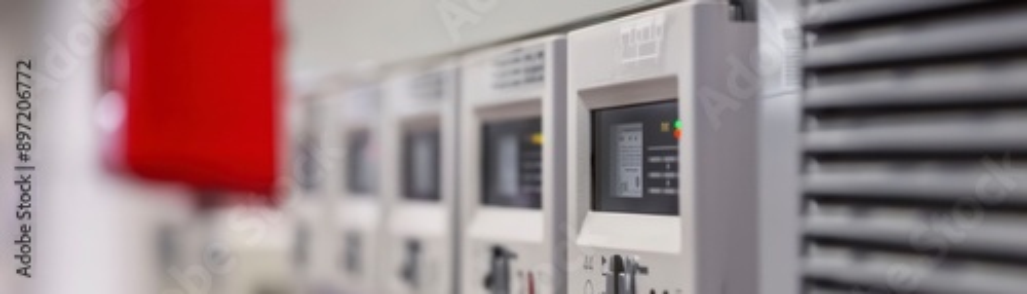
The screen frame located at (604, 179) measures 8 cm across.
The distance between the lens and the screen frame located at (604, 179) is 151 cm.
